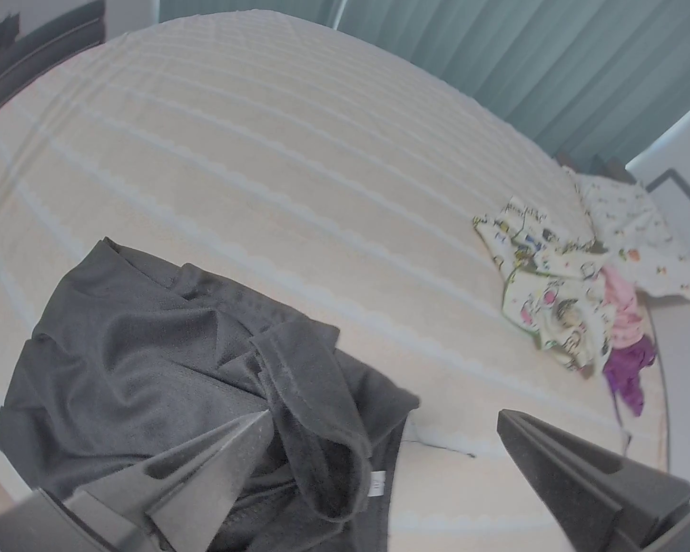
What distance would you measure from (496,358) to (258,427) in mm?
256

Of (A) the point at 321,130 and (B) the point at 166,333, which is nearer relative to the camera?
(B) the point at 166,333

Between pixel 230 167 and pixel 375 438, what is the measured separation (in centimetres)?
30.1

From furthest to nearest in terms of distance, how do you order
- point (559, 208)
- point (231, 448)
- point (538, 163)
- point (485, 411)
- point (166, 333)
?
point (538, 163) → point (559, 208) → point (485, 411) → point (166, 333) → point (231, 448)

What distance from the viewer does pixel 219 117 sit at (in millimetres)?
303

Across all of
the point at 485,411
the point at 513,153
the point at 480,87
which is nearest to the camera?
the point at 485,411

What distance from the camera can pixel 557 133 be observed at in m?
0.966

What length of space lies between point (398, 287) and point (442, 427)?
141 mm

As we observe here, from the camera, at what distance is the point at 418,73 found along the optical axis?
0.749 metres

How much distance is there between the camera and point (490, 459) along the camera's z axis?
0.176 metres

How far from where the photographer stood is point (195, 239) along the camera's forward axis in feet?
0.690

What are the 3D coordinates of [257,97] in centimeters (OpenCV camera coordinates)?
(-15.0, -29.1, 35.3)

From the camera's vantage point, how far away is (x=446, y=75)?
1.023 m

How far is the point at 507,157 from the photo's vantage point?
1.878ft

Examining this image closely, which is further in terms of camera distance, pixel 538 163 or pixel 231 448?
pixel 538 163

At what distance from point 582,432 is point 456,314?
0.289 m

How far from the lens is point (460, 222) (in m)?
0.331

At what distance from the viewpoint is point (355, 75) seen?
52.4 cm

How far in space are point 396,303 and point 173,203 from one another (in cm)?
24.3

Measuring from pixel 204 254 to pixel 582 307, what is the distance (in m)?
0.435

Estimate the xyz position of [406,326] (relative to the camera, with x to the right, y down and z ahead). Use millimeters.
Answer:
(57, 48, 224)

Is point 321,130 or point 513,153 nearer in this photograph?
point 321,130

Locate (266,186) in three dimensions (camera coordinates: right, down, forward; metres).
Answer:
(-0.086, -0.097, 0.262)
